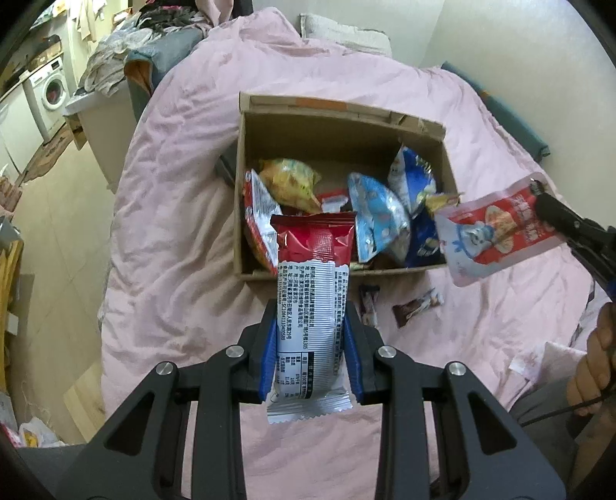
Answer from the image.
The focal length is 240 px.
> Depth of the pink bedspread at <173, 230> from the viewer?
about 28.8 centimeters
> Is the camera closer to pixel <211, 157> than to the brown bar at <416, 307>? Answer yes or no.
no
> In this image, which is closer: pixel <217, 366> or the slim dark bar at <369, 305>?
pixel <217, 366>
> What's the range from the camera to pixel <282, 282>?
about 10.1 centimeters
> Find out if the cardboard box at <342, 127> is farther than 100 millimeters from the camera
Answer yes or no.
yes
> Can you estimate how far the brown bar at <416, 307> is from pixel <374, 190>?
about 16.4 centimeters
